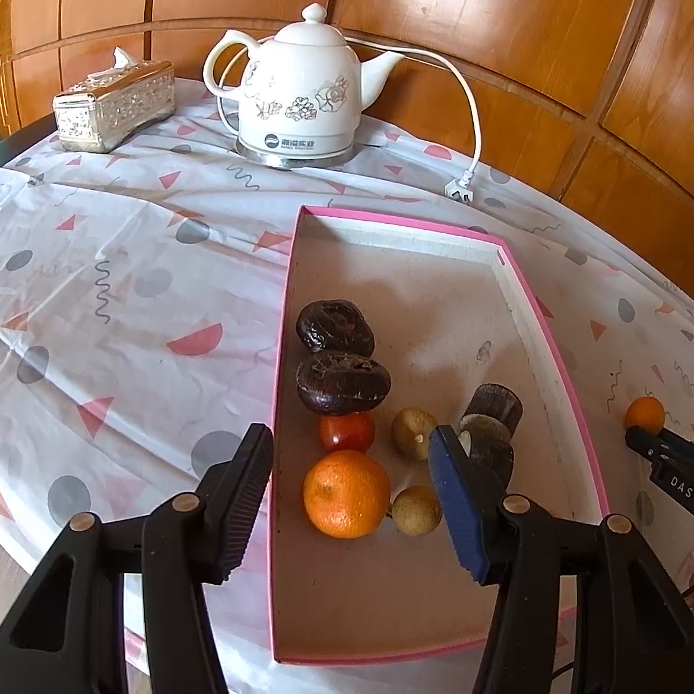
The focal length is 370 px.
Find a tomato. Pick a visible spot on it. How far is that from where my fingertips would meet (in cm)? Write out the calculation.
Where the fingertips would meet: at (348, 430), depth ~ 13.1 cm
Tomato: at (340, 432), depth ~ 17.2 cm
Ahead = object depth - fingertip depth = 17.2 - 13.1 = 4.1 cm
Right of the fingertips ~ -0.4 cm
Down from the fingertips ~ 1.2 cm
Distance = sqrt(ahead**2 + right**2 + down**2) = sqrt(4.1**2 + (-0.4)**2 + 1.2**2) = 4.3 cm
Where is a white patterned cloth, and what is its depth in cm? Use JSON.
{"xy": [83, 311], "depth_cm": 21.2}
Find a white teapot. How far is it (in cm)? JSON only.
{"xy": [304, 92], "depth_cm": 31.5}
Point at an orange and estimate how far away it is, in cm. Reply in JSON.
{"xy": [347, 491], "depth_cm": 14.2}
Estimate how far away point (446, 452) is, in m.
0.10
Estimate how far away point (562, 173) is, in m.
0.41
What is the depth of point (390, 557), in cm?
15.5
